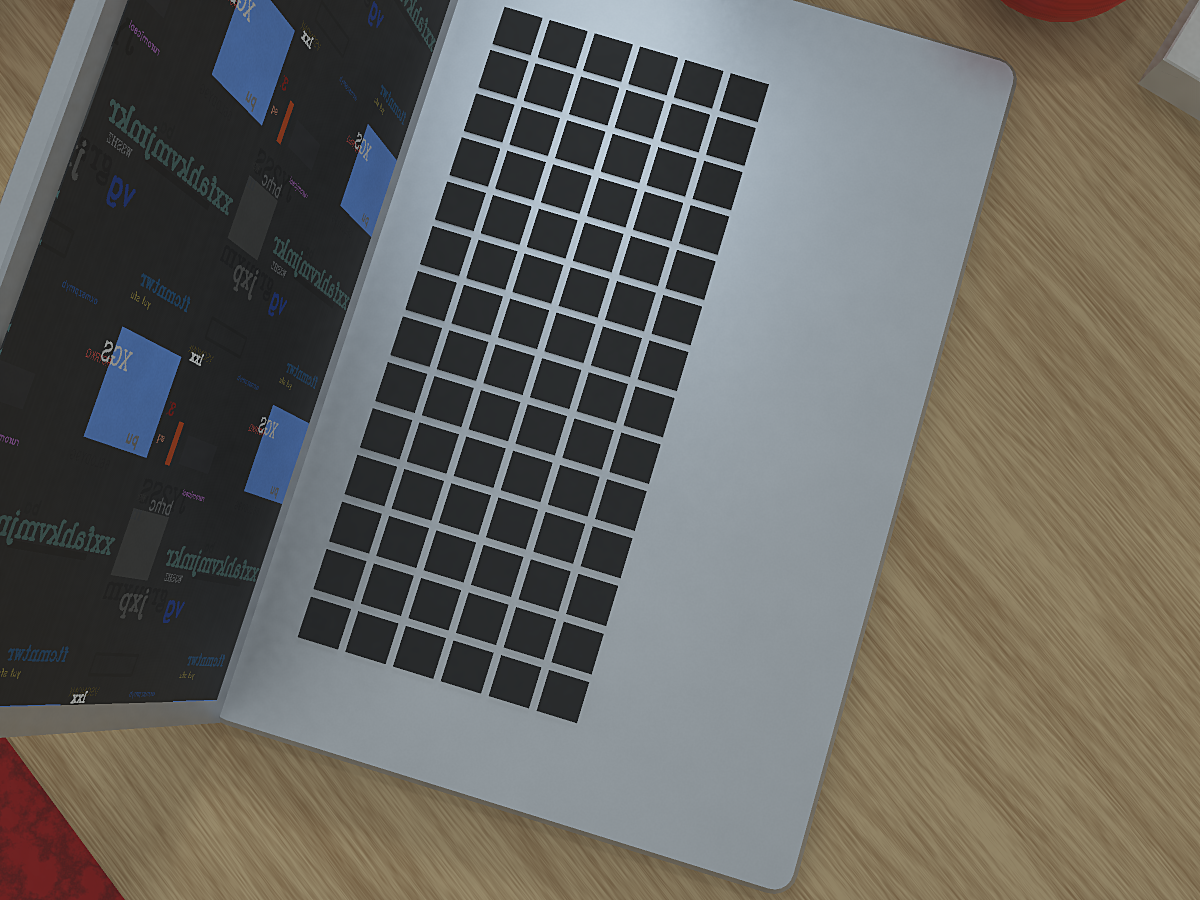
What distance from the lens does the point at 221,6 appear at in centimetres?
38.0

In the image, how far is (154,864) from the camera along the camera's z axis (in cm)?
51.6

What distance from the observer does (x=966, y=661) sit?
0.528 meters

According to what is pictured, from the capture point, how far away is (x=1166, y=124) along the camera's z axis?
0.555 meters

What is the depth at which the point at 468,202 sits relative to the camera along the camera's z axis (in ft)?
1.757

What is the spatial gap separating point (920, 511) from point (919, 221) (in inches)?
4.53

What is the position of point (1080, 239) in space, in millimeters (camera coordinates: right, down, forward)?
(195, -85, 549)

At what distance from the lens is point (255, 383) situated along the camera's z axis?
1.522 ft

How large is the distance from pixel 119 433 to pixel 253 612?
14.3cm

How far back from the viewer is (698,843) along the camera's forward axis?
507 mm

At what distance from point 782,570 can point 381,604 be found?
154 mm

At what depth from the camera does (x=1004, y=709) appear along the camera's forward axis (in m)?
0.526

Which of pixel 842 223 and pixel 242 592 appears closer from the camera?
pixel 242 592

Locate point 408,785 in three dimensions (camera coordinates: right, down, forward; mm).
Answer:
(-74, 129, 521)

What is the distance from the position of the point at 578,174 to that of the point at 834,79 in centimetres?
11.0

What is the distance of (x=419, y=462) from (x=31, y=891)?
0.924 m

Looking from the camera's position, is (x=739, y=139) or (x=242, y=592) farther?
(x=739, y=139)

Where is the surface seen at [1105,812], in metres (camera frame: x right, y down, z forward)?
(0.195, 0.140, 0.522)

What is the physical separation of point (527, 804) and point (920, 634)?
16.6cm

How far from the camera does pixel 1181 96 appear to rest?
1.794 ft

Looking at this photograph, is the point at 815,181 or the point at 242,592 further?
the point at 815,181
